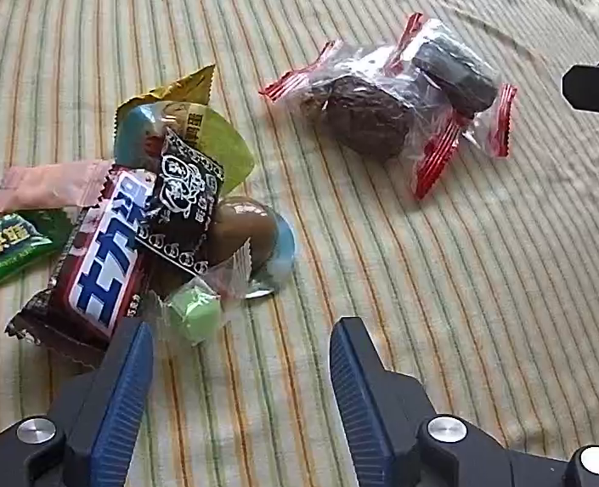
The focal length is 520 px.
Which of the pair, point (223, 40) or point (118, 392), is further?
point (223, 40)

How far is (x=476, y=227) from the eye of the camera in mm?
224

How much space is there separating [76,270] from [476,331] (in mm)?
145

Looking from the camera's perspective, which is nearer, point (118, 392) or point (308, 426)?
point (118, 392)

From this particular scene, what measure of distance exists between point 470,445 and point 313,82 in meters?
0.181

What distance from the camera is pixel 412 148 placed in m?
0.223

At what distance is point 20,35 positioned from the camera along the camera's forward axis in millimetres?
209

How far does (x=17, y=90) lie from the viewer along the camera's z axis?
0.632 ft

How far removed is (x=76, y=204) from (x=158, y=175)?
2.9cm

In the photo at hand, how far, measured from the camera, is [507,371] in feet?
0.617

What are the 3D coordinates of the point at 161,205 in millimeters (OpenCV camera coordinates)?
(-42, -11, 154)

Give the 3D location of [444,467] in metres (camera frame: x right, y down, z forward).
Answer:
(0.023, 0.035, 0.074)

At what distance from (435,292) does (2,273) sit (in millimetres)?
156

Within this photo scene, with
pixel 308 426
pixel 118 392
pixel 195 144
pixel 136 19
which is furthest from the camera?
pixel 136 19

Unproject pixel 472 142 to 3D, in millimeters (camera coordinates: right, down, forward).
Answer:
(90, -50, 256)

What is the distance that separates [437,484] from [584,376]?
16.1 cm

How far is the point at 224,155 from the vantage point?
18.8 centimetres

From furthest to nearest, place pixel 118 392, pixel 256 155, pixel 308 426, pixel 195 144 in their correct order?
pixel 256 155 → pixel 195 144 → pixel 308 426 → pixel 118 392

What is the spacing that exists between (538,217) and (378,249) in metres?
0.097

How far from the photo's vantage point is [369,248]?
201 mm

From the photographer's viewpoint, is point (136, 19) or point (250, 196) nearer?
point (250, 196)

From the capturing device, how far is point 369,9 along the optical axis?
0.973 feet

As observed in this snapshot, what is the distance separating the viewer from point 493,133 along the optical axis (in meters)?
0.252
